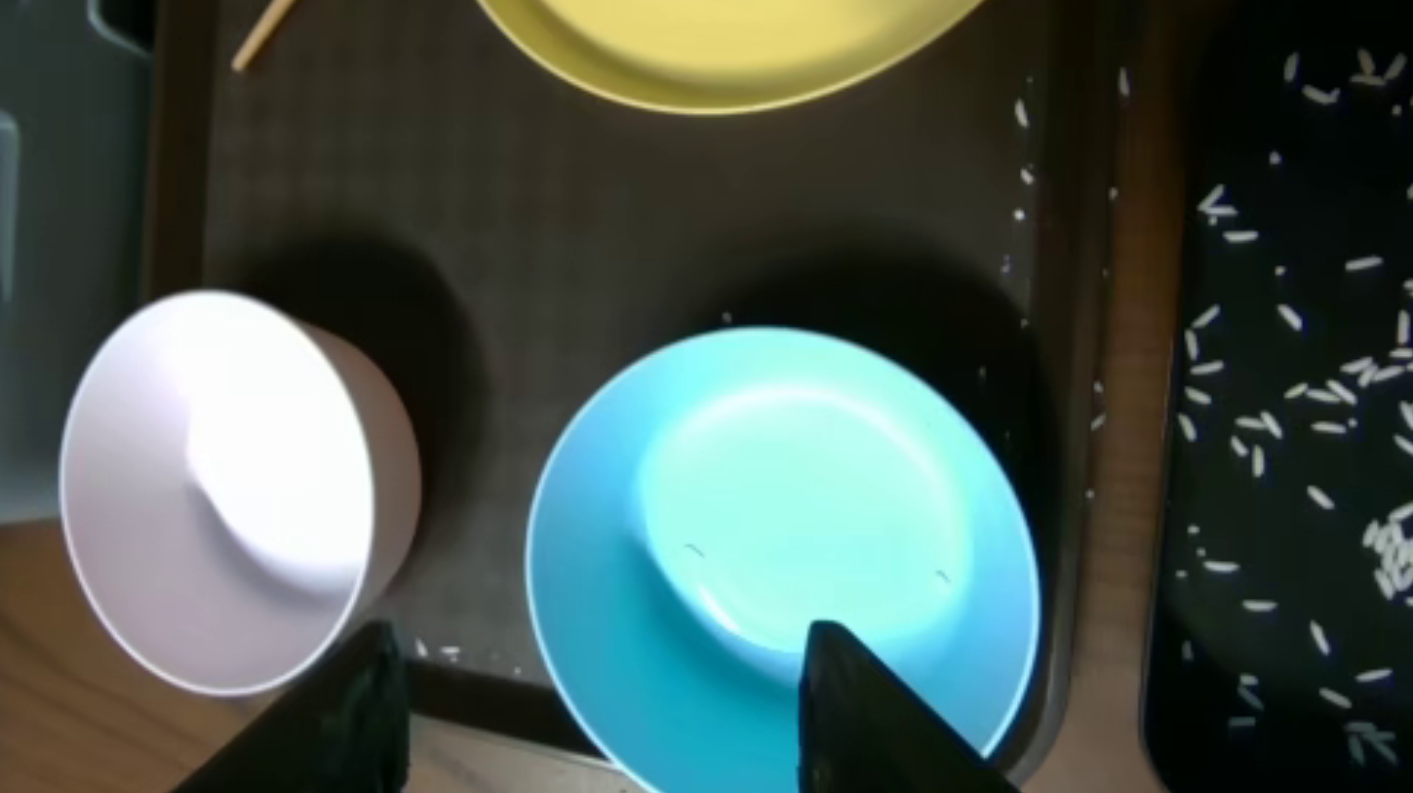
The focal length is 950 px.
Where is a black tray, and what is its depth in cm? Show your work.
Pixel: (513, 226)
Opposite edges: (150, 259), (1097, 305)
Size in pixels = sqrt((1097 - 150)^2 + (305 - 259)^2) = 948 px
Physical size ≈ 30.3 cm
Distance from the camera = focal length * physical size / size in pixels = 950 * 30.3 / 948 = 30.4 cm
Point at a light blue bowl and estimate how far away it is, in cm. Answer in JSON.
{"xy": [770, 495], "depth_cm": 26.5}
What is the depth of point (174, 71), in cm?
33.6
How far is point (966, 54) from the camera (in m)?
0.248
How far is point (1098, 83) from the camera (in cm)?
23.7
